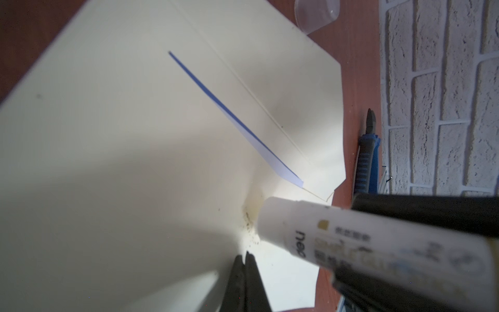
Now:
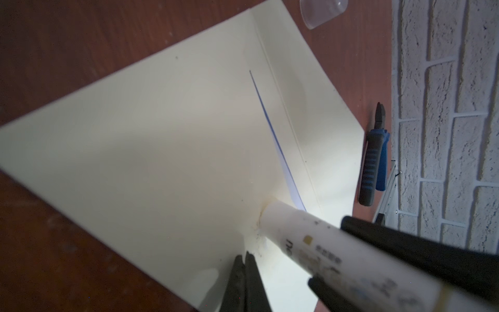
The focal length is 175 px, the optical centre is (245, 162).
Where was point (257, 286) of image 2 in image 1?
on the gripper
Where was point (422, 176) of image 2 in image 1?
[412, 181]
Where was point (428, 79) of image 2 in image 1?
[414, 89]
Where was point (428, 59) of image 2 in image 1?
[414, 70]
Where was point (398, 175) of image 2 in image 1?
[389, 180]
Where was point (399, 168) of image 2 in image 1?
[390, 173]
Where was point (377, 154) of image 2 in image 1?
[369, 158]
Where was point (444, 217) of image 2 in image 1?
hidden
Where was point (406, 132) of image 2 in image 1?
[396, 139]
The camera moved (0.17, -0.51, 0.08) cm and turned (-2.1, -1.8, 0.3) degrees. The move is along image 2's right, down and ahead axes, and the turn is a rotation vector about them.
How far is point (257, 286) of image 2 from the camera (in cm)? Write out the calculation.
Same point in image 1: it moves with the camera, so can't triangulate
Estimated depth ≈ 7.0 cm
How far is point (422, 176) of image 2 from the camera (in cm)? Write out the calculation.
Same point in image 1: (412, 181)
Lens distortion: small
Corrected for the turn = (412, 181) rotated by (2.1, 1.8, -0.3) degrees = (422, 174)
Shift in y = 174 - 176 = -2 px, too small to triangulate
Estimated depth ≈ 47.5 cm
